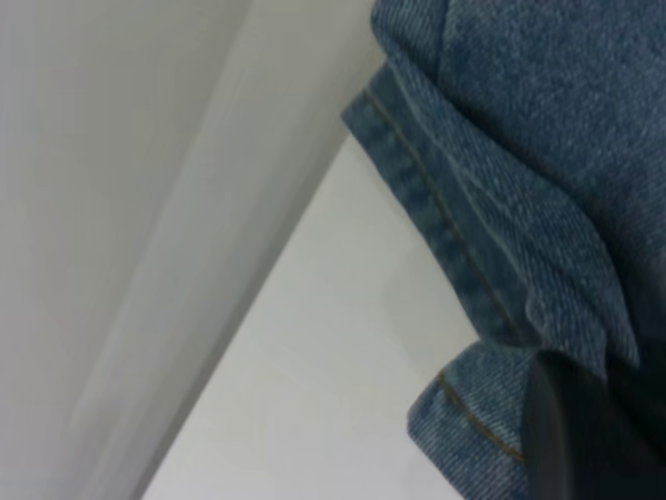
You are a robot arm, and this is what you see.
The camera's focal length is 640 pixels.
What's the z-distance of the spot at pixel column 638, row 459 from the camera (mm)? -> 93 mm
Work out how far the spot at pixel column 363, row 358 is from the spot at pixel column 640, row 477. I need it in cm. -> 20.2 cm
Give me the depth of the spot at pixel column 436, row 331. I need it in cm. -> 26.6 cm
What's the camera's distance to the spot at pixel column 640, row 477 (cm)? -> 8.6 cm
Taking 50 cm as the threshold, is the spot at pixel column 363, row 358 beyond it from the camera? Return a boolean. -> False
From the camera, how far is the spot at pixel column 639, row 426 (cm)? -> 9.9 cm
